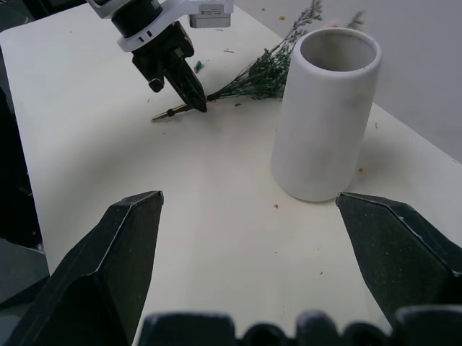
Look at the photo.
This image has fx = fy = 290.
Looking through the camera, the vase is about 22 cm away.
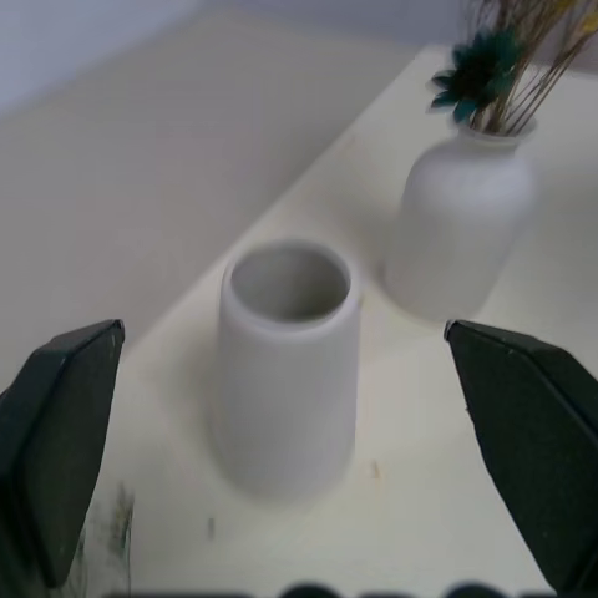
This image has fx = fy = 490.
Looking through the camera, the vase near (x=469, y=192) is about 28 cm away.
